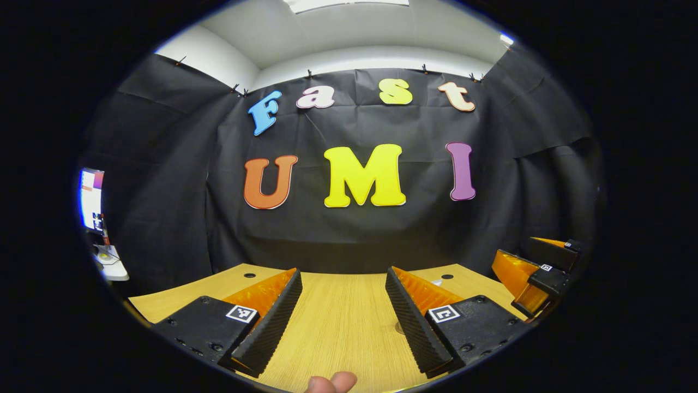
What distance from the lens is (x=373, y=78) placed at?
52.5cm

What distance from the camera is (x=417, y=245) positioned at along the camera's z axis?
1.719 feet

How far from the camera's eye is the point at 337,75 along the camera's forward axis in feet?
1.772

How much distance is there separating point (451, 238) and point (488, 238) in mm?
157

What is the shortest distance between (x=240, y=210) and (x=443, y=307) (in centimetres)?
65.5

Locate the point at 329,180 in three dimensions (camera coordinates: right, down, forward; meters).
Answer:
(-0.055, -0.071, 0.534)

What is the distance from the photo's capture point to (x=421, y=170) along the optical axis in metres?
0.516

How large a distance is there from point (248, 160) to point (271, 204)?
21.7 centimetres

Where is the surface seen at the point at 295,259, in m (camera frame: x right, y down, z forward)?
(-0.171, 0.224, 0.535)

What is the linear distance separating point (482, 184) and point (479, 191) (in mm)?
32

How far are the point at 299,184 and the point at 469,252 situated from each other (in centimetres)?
66.0

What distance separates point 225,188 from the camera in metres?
0.544

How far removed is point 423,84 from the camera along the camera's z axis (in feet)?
1.689

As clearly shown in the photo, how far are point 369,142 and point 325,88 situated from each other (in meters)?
0.330

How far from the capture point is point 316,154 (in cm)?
53.8

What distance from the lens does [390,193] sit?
52.2 centimetres

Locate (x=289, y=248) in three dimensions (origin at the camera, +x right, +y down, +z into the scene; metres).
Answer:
(-0.189, 0.181, 0.536)

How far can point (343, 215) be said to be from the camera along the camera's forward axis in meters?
0.526
